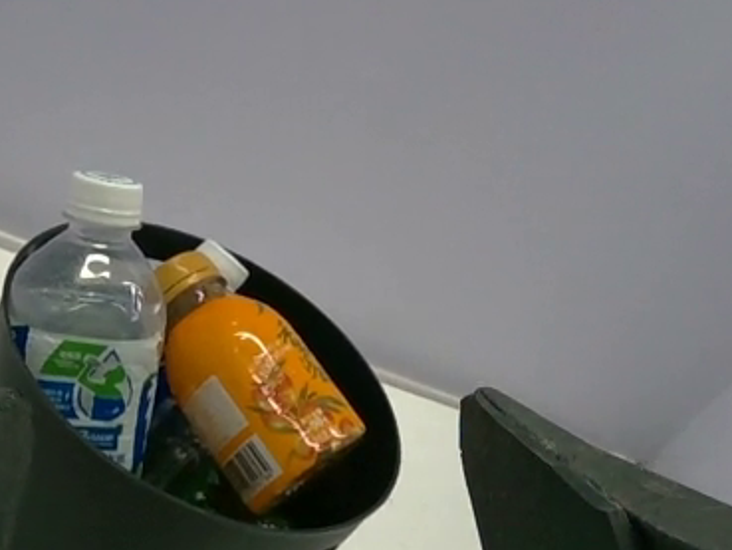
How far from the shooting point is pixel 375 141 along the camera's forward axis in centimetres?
79.7

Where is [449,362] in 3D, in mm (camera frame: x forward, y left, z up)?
(986, -102, -110)

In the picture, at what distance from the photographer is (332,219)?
835 millimetres

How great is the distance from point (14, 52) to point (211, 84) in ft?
0.584

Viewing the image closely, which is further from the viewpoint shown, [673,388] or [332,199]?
[673,388]

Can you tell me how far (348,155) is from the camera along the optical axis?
2.621 ft

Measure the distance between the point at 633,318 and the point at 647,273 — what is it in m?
0.068

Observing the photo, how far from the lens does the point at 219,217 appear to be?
2.640ft

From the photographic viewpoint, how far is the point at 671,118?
0.854m

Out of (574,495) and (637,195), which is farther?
(637,195)

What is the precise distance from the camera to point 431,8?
73.3cm

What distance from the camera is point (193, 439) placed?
347 millimetres

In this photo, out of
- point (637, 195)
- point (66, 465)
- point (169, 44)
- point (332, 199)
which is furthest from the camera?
point (637, 195)

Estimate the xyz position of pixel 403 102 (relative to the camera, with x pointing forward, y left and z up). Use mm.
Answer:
(779, -35, 168)

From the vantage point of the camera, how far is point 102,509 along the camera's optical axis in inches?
10.39

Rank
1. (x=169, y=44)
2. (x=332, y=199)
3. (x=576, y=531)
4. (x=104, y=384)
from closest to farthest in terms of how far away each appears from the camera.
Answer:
(x=576, y=531) → (x=104, y=384) → (x=169, y=44) → (x=332, y=199)

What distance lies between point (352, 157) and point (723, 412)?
655 millimetres

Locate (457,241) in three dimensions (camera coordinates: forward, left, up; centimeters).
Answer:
(88.6, -9.9, 3.7)

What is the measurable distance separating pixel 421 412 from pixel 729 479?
440 mm

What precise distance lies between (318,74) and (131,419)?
504 mm

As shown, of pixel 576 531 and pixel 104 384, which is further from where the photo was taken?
pixel 104 384

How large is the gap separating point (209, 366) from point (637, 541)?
0.261 meters

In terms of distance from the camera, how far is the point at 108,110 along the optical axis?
71.8 cm
